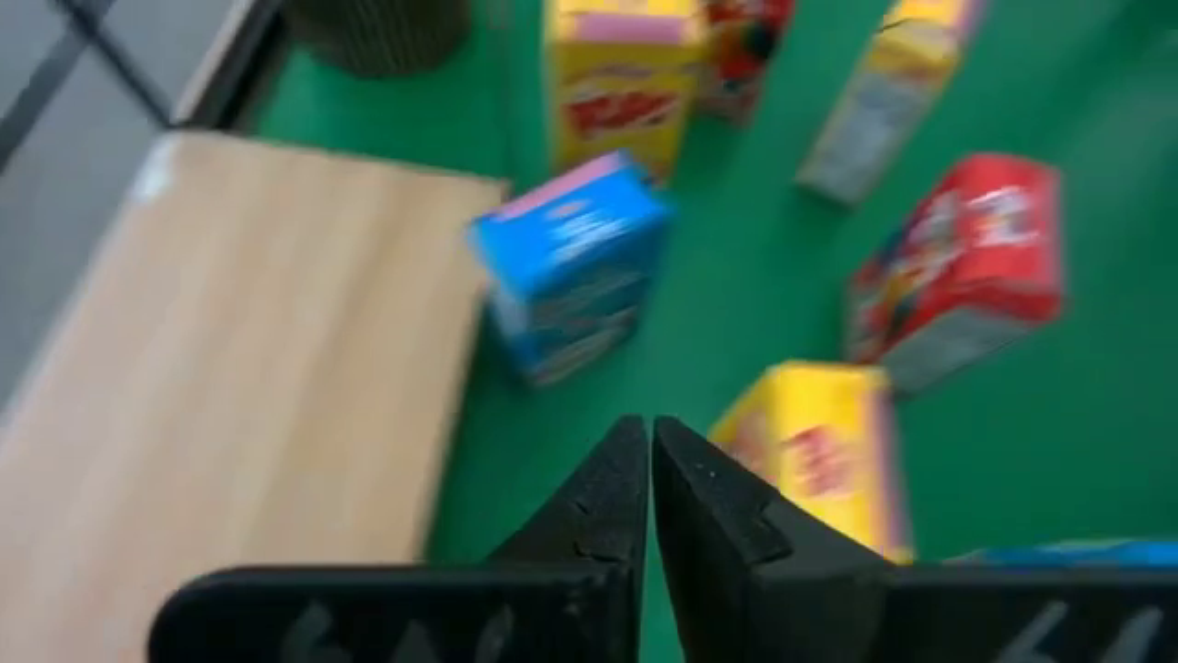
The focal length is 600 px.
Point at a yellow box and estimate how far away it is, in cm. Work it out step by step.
Pixel: (623, 45)
Opposite edges: (547, 89), (692, 89)
Apparent span = 692 - 547 = 145 px
Actual span ≈ 7.4 cm
Depth = focal length × actual span / apparent span = 600 × 7.4 / 145 = 30.6 cm
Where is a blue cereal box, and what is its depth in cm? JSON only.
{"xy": [571, 242], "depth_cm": 23.0}
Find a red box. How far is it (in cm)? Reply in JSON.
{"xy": [959, 286], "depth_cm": 24.5}
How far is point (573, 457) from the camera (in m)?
0.321
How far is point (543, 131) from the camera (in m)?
0.406
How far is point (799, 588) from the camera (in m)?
0.047
